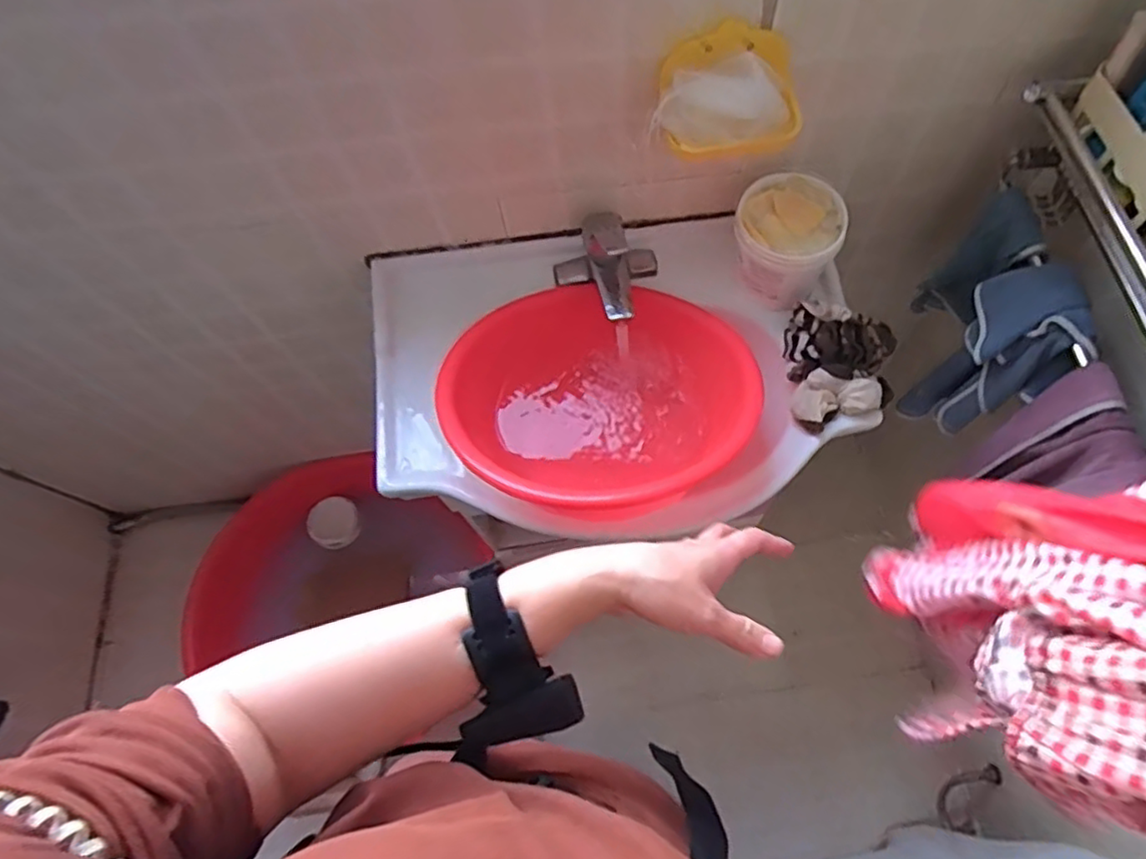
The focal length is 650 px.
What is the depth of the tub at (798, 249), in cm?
80.1
